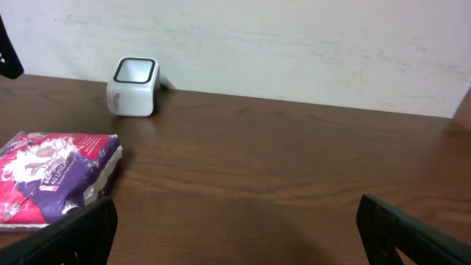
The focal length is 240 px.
[request] Can you tell me which way the gripper should slide sideways to line up with the packet located at <55, 177>?
[reply] left
[request] Which sideways direction is away from the scanner located at <134, 87> for the gripper, left or right?
[reply] right
[request] Benchmarked against the scanner located at <134, 87>, is the packet located at <55, 177> farther or closer from the viewer's standpoint?
[reply] closer
[request] For reaching the scanner located at <134, 87>, does the packet located at <55, 177> go up or down in the picture?
[reply] up
